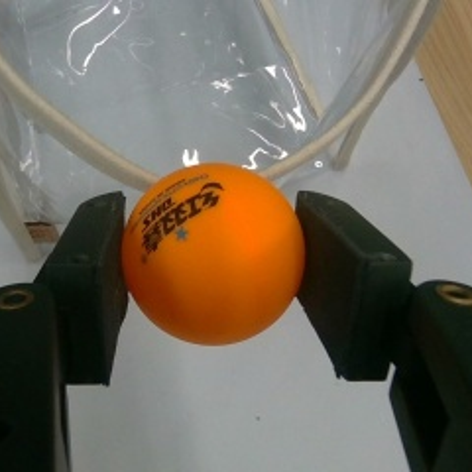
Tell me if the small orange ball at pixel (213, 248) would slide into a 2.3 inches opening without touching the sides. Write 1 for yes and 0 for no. 1
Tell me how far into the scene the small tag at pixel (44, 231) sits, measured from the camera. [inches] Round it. 11
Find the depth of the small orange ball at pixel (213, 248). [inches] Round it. 3
